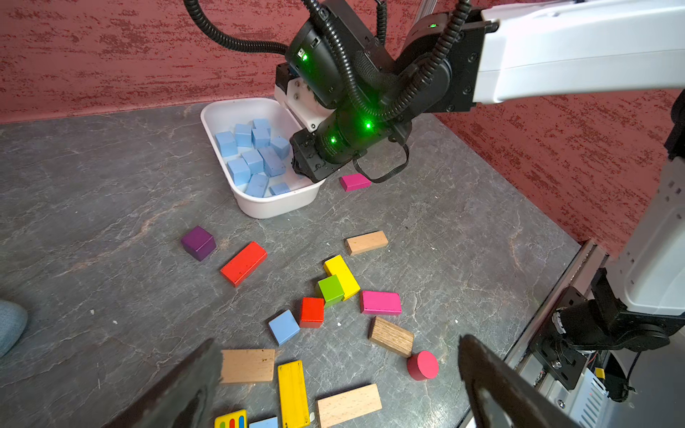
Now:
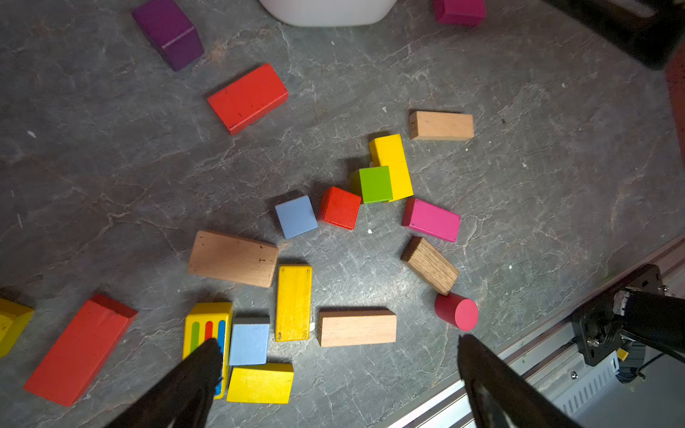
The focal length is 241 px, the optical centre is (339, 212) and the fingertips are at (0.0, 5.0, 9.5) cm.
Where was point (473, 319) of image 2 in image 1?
[434, 366]
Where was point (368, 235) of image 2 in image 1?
[339, 327]
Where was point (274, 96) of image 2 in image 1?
[259, 257]
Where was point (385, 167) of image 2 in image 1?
[334, 275]
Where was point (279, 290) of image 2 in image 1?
[280, 385]
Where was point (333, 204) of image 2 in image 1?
[306, 308]
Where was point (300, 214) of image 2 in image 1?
[286, 323]
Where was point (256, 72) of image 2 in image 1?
[247, 247]
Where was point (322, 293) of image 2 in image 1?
[314, 383]
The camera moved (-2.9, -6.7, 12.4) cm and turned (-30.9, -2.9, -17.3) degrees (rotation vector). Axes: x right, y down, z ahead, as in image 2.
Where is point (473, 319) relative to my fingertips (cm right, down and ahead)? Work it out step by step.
In image 1: (434, 366)
Lens distortion: small
With the camera's turn undone = (434, 366) rotated by (30.9, 2.9, 17.3) degrees = (405, 240)
Parallax in y = 240 - 319 = -79 px
Pixels from centre = 240 - 212 = 28 px
Depth = (focal length · move down - pixels from centre · move ahead) / parallax = (241 · (-6.7) - 28 · 12.4) / (-79) = (-1614.7 - 347.2) / (-79) = -1961.9 / (-79) = 24.8 cm
Right of the camera ≈ 13.8 cm
Down from the camera ≈ 10.3 cm
From the fingertips = (right, down, depth) - fingertips = (13.8, 10.3, 24.8) - (0.0, 5.0, 9.5) = (13.8, 5.3, 15.3) cm
Between the fingers? no
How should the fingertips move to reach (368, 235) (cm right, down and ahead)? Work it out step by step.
In image 1: (339, 327)
Lens distortion: small, but non-square pixels can throw off triangulation
Depth by eye ≈ 24.5 cm
Right of the camera = (x - centre x) · depth / focal length = (368 - 339) · 24.5 / 241 = 2.9 cm
Down from the camera = (y - centre y) · depth / focal length = (235 - 212) · 24.5 / 241 = 2.3 cm
From the fingertips = (right, down, depth) - fingertips = (2.9, 2.3, 24.5) - (0.0, 5.0, 9.5) = (2.9, -2.7, 15.0) cm
Between the fingers? no
